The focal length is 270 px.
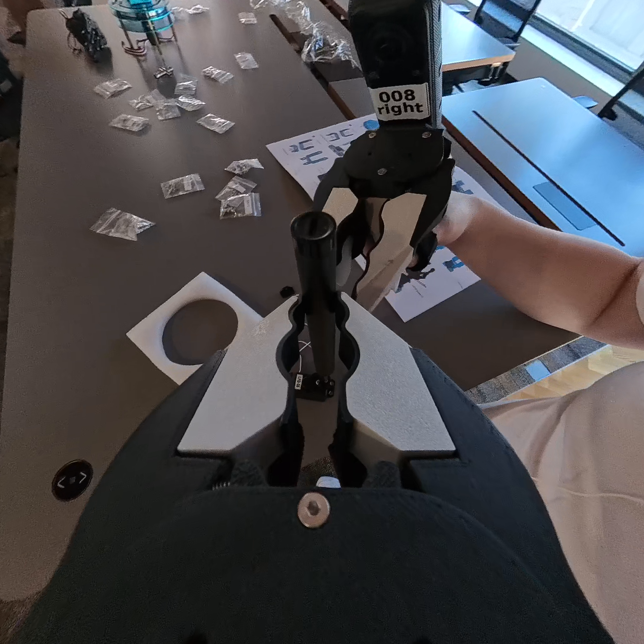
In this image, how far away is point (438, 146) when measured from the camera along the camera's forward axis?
185 millimetres

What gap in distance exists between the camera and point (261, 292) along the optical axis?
0.36m

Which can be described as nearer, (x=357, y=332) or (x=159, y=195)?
(x=357, y=332)

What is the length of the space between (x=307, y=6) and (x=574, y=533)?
1.14m

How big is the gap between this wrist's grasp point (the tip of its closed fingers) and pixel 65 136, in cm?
63.9

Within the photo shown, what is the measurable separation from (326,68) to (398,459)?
33.19 inches

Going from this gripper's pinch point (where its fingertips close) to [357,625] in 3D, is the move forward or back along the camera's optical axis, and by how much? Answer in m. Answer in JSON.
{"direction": "back", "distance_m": 0.115}

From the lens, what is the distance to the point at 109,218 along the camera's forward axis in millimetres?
402

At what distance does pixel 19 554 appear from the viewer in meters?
0.24

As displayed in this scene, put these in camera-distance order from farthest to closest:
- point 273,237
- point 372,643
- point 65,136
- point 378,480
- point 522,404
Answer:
point 65,136 → point 273,237 → point 522,404 → point 378,480 → point 372,643

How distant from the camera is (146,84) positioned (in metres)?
0.56

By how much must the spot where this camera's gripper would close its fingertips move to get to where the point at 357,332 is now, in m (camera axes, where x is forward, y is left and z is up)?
(-0.049, -0.014, -0.018)

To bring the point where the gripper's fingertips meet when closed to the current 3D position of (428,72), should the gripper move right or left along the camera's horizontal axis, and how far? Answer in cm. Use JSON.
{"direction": "right", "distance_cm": 6.3}

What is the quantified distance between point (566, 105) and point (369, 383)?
2134 millimetres

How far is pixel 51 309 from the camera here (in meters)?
0.34

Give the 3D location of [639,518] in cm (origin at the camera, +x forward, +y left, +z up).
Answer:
(15.6, -18.3, -11.3)

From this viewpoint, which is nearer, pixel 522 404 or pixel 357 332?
pixel 357 332

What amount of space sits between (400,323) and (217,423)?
1.027 feet

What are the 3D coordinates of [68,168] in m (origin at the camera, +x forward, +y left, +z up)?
(0.443, 0.415, 0.252)

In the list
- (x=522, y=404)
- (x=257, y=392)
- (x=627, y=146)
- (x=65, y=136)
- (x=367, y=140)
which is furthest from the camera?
(x=627, y=146)

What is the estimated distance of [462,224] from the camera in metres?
0.25

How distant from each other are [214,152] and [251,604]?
1.927 ft

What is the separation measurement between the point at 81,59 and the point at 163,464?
0.94 m

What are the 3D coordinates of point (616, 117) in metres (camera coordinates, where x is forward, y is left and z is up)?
(1.528, -1.667, 1.156)

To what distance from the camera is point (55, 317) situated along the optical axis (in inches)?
13.02

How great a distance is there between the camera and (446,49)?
61.94 inches

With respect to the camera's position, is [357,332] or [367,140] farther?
[367,140]
